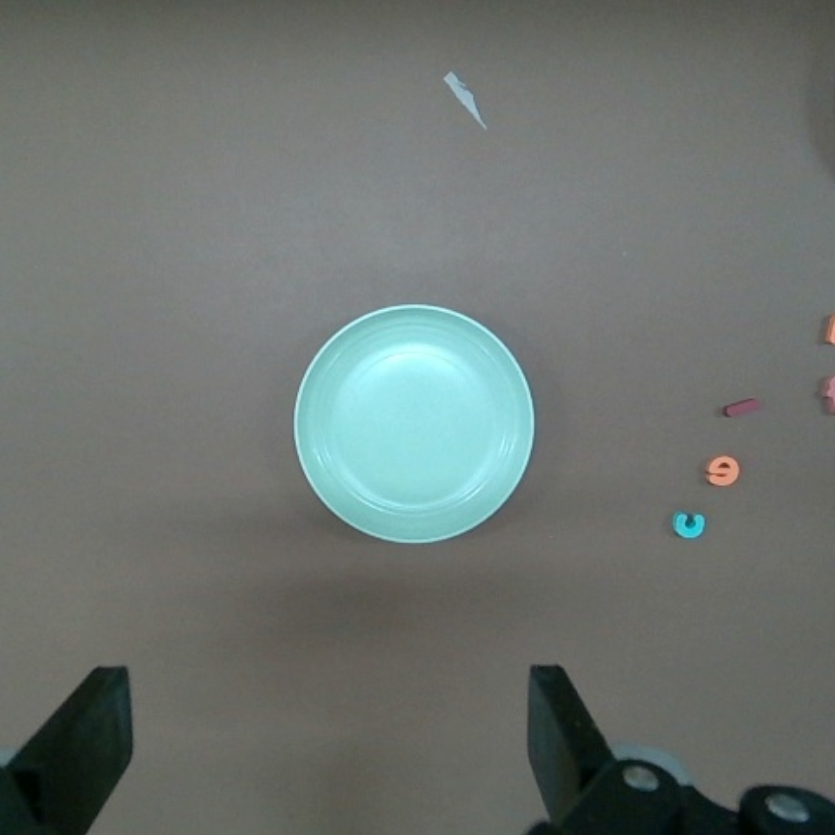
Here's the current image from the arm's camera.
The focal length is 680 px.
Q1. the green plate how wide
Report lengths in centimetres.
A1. 19.6 centimetres.

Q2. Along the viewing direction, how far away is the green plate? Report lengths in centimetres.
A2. 57.1 centimetres.

